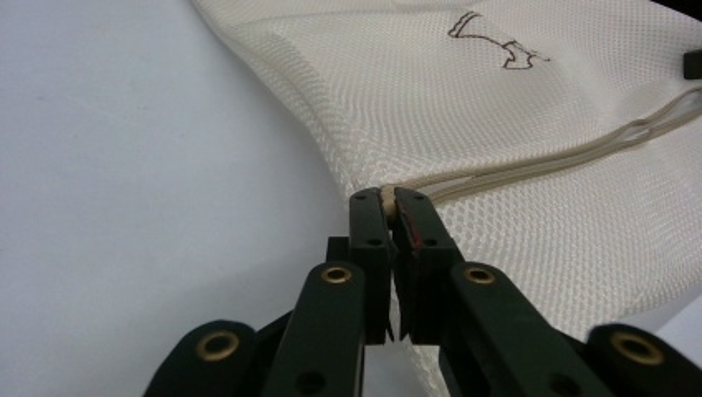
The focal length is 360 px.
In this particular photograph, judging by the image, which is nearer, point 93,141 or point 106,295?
point 106,295

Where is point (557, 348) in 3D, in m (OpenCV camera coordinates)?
(0.031, 0.023, 0.054)

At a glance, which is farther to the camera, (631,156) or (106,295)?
(631,156)

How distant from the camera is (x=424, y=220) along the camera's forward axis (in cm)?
9.2

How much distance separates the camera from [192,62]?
0.810ft

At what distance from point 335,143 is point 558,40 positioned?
0.285 metres

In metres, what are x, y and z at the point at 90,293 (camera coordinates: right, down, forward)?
(-0.108, 0.039, 0.147)

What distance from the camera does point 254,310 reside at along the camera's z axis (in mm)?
156

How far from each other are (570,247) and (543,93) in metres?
0.143

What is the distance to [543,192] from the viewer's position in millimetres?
208

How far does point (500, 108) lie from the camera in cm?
25.4

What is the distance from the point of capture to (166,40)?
25.5 cm

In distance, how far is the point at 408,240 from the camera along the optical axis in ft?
0.279

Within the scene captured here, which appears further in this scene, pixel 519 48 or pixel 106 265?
pixel 519 48

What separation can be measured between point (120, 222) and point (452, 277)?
0.529 feet

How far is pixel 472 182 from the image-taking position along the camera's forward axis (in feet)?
0.640

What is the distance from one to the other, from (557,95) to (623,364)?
0.913 feet

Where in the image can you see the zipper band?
(530,166)
